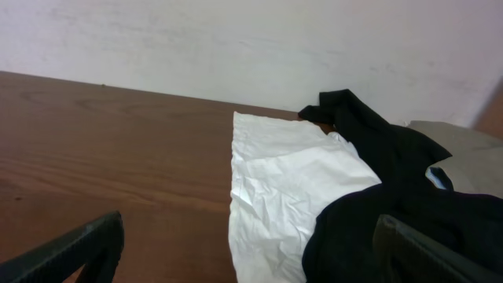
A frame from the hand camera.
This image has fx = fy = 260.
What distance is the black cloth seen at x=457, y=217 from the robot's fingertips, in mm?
318 mm

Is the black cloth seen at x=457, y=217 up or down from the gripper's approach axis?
down

